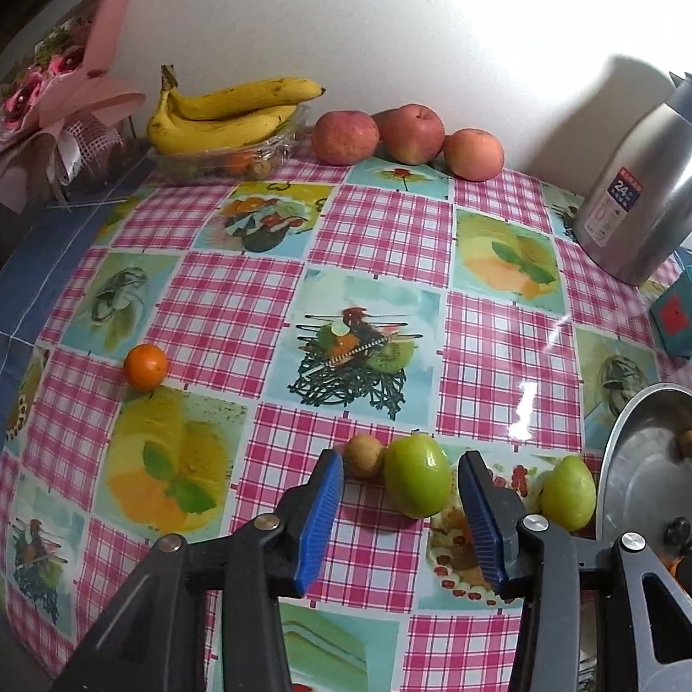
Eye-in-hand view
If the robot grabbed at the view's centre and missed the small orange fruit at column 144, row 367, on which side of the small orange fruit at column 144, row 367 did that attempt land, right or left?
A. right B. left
A
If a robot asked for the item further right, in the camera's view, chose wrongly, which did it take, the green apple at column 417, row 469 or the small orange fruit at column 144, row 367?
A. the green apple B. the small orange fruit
B
